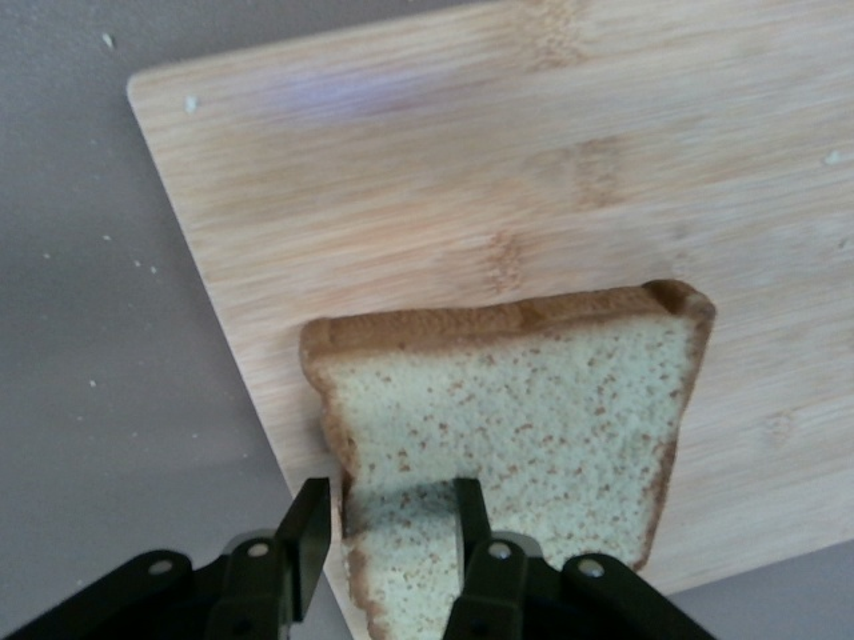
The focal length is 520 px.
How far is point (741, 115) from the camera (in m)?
0.140
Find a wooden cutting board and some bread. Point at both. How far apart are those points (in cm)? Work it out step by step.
Wooden cutting board: pixel (482, 154), depth ~ 13.3 cm
Bread: pixel (550, 399), depth ~ 14.9 cm
Offset across the image ~ 6.9 cm
Depth offset = 14.9 - 13.3 = 1.6 cm
Distance = sqrt(offset across the image**2 + depth offset**2) = sqrt(6.9**2 + 1.6**2) = 7.1 cm
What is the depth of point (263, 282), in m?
0.137
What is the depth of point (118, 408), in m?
0.161
